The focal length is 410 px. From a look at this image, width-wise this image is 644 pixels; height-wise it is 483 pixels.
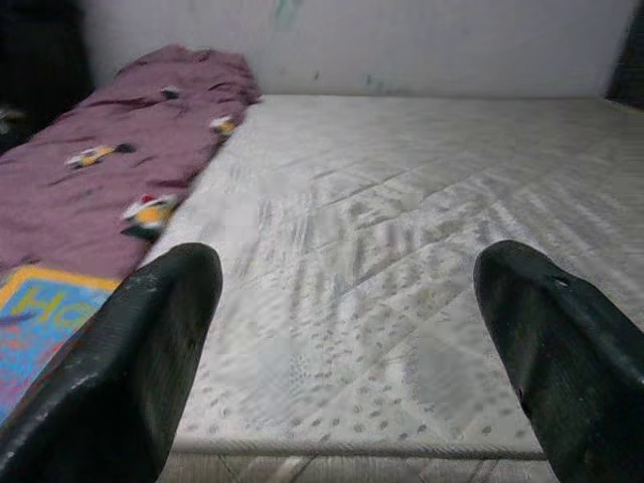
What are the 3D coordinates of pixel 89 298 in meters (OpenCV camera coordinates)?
(-0.245, 0.057, 0.423)

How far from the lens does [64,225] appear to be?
0.572 m

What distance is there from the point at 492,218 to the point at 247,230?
1.262 feet

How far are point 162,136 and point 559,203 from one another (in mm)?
813

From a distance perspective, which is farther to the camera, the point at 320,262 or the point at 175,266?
the point at 320,262

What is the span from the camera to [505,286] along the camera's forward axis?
8.8 centimetres

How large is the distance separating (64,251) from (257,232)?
0.248m

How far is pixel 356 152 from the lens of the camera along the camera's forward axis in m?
0.904

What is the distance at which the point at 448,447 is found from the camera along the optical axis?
12.68 inches

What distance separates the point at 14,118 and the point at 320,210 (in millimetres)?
1001

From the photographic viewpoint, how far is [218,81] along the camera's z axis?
1216mm

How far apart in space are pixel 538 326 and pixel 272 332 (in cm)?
37.5

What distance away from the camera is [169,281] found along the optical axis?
0.248 ft

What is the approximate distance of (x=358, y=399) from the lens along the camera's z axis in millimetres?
359

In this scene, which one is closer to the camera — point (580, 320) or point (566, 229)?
point (580, 320)

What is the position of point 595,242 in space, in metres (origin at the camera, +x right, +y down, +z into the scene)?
(0.394, -0.002, 0.594)

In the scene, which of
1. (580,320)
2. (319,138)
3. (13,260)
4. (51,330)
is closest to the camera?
(580,320)

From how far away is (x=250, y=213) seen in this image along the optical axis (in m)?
0.660

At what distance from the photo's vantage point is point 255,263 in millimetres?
538

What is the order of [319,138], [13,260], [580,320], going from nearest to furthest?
[580,320]
[13,260]
[319,138]

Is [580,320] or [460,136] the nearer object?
[580,320]

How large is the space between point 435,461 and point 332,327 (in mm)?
163

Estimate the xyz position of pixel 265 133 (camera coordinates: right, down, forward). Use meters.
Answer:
(-0.149, -0.273, 1.017)
